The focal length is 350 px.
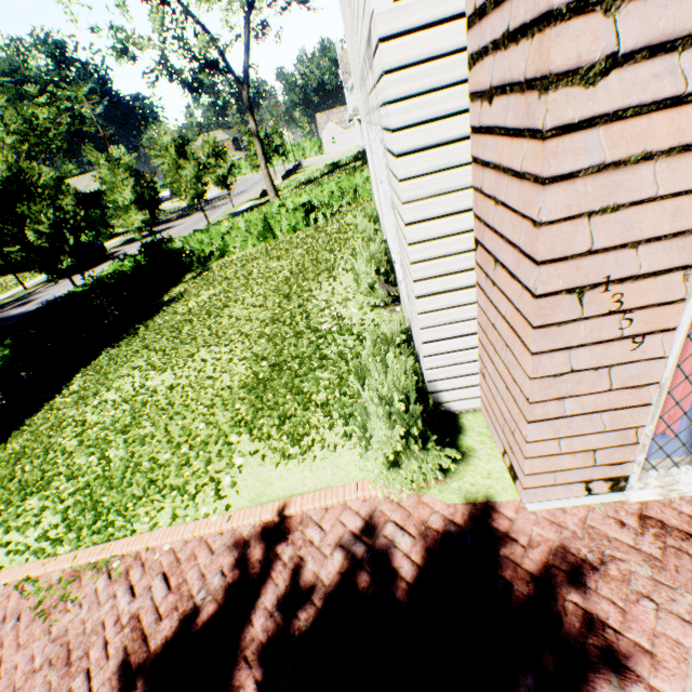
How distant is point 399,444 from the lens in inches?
121

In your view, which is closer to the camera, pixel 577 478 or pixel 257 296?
pixel 577 478

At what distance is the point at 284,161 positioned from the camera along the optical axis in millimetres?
75438

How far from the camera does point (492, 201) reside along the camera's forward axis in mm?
2277

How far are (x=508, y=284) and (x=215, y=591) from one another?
389cm

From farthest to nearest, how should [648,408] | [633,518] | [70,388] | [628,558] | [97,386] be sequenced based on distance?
[70,388], [97,386], [633,518], [628,558], [648,408]

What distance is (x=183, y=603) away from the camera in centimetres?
346

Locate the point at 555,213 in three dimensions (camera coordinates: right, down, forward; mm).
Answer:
(1007, -638, 1666)

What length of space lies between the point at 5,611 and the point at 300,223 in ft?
47.9

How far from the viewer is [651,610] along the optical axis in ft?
7.92

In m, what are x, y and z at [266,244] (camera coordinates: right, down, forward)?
(-3.71, -4.72, 16.14)

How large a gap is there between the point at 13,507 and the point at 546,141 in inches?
331

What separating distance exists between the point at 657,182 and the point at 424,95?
4.97ft

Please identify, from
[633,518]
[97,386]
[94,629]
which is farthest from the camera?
[97,386]

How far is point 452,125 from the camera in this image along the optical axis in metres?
2.44

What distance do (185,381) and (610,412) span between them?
733cm

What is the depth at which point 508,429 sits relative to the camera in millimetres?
2910

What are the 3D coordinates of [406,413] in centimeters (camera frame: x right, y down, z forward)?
(63, 71, 361)

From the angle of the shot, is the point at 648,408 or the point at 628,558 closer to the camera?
the point at 648,408

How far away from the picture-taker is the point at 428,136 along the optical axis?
2.48m

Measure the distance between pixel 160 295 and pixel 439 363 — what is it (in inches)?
582

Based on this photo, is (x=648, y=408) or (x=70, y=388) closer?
(x=648, y=408)

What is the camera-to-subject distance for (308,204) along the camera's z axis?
1527 centimetres
